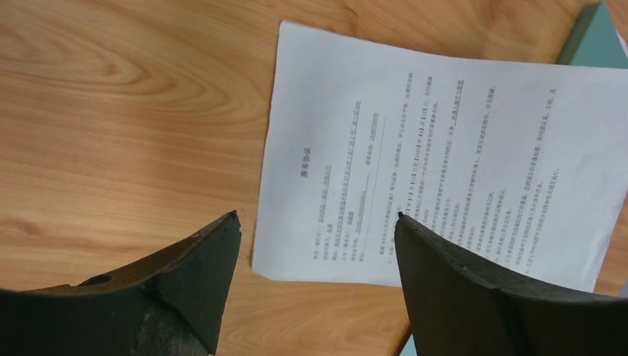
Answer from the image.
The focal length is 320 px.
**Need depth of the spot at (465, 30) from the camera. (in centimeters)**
about 30.4 centimeters

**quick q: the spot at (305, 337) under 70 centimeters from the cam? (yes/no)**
yes

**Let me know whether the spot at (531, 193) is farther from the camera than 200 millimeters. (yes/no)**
yes

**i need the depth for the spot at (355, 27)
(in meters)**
about 0.256 meters

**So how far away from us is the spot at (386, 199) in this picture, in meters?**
about 0.311 meters

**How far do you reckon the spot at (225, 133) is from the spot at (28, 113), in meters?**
about 0.114 meters

